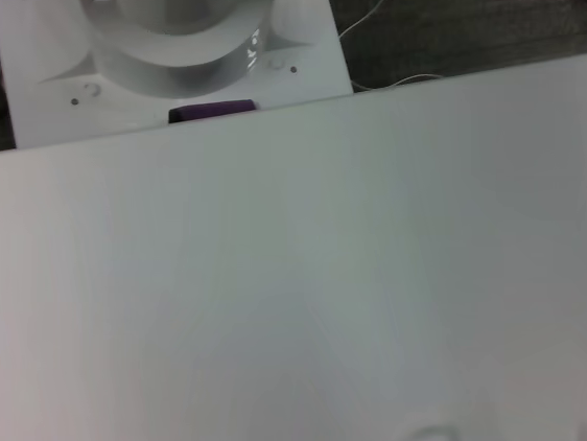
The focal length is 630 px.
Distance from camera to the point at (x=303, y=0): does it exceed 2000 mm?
nope
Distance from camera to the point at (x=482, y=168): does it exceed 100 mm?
yep
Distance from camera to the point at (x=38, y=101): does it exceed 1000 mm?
nope
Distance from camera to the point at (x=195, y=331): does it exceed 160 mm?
yep
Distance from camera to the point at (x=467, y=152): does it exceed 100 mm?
yep
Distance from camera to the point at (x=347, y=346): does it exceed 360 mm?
nope
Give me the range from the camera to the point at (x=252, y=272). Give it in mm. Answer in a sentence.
I'd estimate 211 mm.
